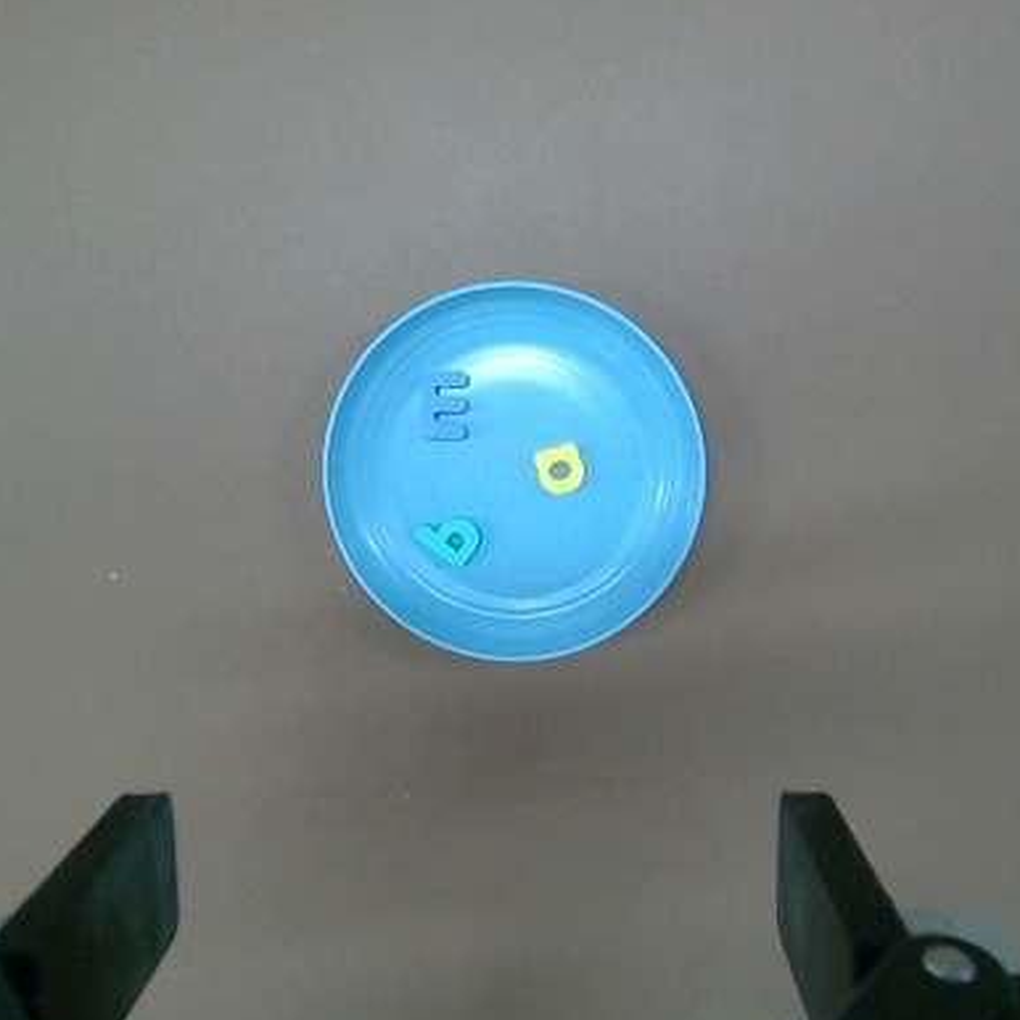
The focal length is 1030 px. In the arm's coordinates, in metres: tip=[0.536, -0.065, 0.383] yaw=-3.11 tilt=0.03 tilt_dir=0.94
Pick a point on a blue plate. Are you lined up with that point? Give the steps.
Blue plate: at (516, 455)
Where the gripper would land: (540, 464)
Offset right in the picture ~ -0.013 m
Offset up in the picture ~ 0.005 m
Picture right, in the arm's axes = (cos(yaw), sin(yaw)) = (cos(-3.11), sin(-3.11)) = (-1.000, -0.032)
Picture up, in the arm's axes = (-sin(yaw), cos(yaw)) = (0.032, -1.000)
Move = offset right * picture right + offset up * picture up = -0.013 * (-1.000, -0.032) + 0.005 * (0.032, -1.000) = (0.013, -0.005) m
Target = tip + move = (0.536, -0.065) + (0.013, -0.005) = (0.549, -0.070) m
Distance to move = sqrt(0.013**2 + (-0.005)**2) = 0.014 m
Lined up (within 0.02 m)? 0.014 < 0.02, so yes
